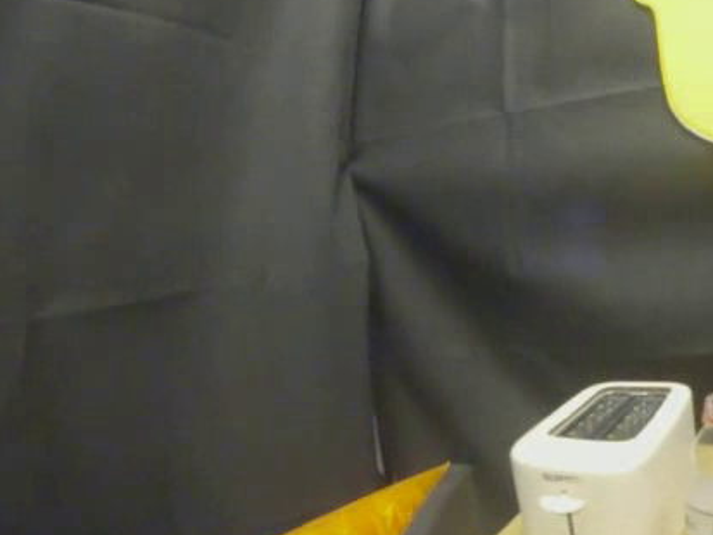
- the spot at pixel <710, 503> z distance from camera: 13 inches
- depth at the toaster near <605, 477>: 16 inches
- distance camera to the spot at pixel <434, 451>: 44 inches
